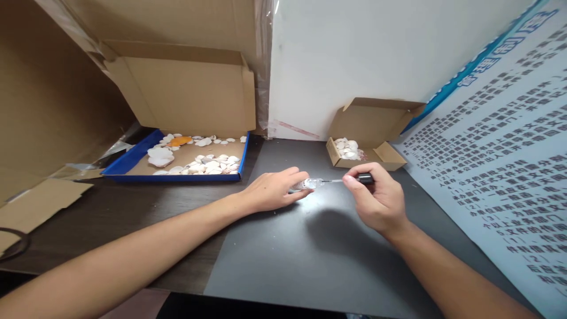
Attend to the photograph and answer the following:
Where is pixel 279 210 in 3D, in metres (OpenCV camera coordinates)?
(-0.001, 0.133, 0.266)

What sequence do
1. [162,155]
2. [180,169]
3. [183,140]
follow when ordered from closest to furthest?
1. [180,169]
2. [162,155]
3. [183,140]

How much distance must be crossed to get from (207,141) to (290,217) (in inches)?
13.88

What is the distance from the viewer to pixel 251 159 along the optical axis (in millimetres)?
377

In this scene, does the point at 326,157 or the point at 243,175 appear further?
the point at 326,157

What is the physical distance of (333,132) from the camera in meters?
0.424

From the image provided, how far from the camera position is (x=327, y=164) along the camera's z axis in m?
0.381

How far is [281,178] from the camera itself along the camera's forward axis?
237mm

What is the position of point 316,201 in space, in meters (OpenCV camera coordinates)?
(0.075, 0.118, 0.284)

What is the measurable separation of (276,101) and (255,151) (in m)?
0.186

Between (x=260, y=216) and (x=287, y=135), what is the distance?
315mm

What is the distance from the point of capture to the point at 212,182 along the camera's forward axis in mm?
310

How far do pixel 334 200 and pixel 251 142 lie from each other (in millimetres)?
317

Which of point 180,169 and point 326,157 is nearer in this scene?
point 180,169

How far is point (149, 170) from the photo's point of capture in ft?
1.050

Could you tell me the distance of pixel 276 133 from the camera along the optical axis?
17.45 inches

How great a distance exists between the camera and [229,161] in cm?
34.7

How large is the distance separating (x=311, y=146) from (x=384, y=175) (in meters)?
0.291

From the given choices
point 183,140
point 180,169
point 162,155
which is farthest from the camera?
point 183,140

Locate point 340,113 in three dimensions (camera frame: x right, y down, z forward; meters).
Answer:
(0.162, -0.156, 0.372)

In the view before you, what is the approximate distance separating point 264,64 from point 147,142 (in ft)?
1.318

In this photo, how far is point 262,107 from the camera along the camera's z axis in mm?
369
